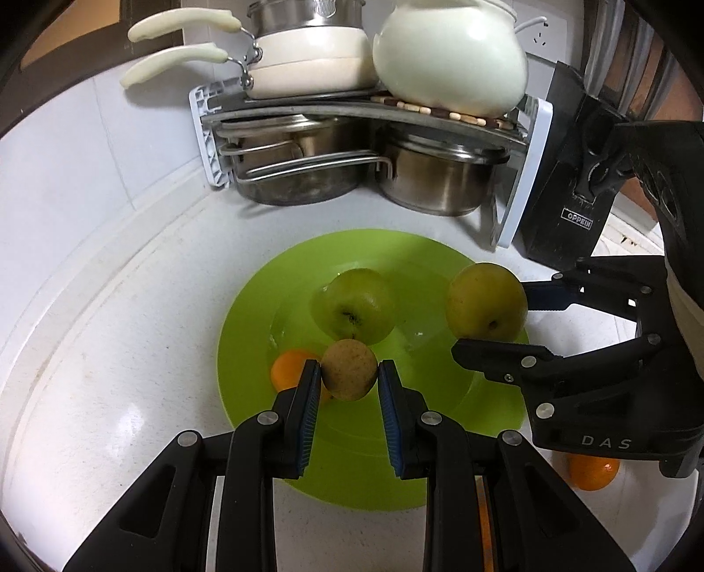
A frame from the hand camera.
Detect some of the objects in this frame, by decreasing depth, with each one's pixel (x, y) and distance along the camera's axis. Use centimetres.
- stainless steel pot: [435, 172]; 26.1 cm
- stainless steel pot: [295, 159]; 25.0 cm
- green apple: [358, 304]; 15.9 cm
- orange fruit: [285, 372]; 14.4 cm
- green plate: [350, 466]; 12.7 cm
- green apple: [485, 301]; 12.3 cm

